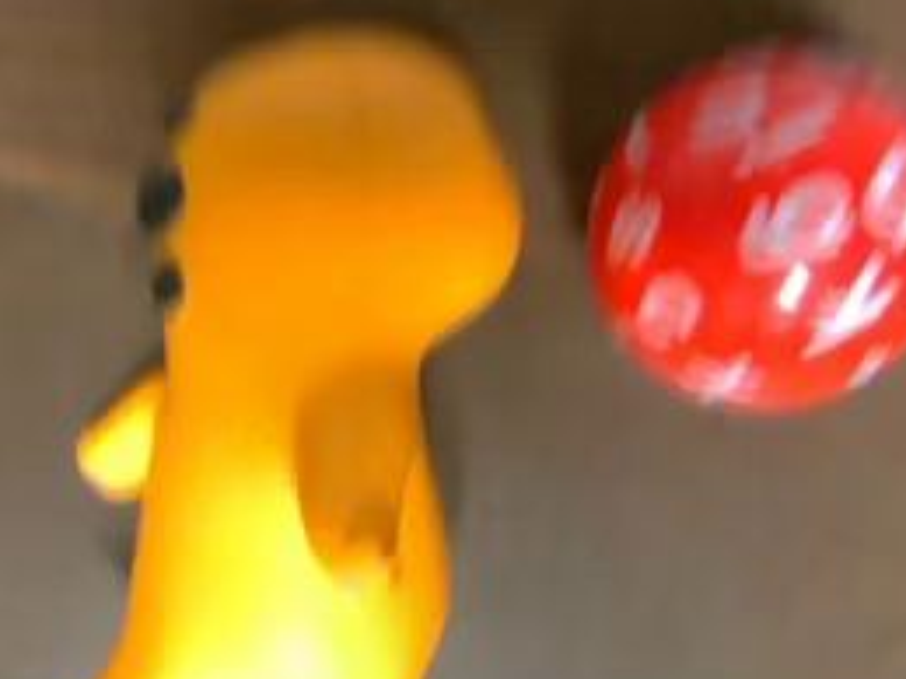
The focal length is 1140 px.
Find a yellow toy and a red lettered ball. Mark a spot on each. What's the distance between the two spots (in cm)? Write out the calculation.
Yellow toy: at (334, 222), depth ≈ 18.7 cm
Red lettered ball: at (778, 225), depth ≈ 18.1 cm
Gap in the image plane ≈ 7.1 cm
Depth gap = 18.7 - 18.1 = 0.6 cm
Straight-line distance = √(gap in the image plane² + depth gap²) = √(7.1² + 0.6²) = 7.1 cm
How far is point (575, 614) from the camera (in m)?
0.25
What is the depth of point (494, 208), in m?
0.20
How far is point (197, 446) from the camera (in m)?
0.19
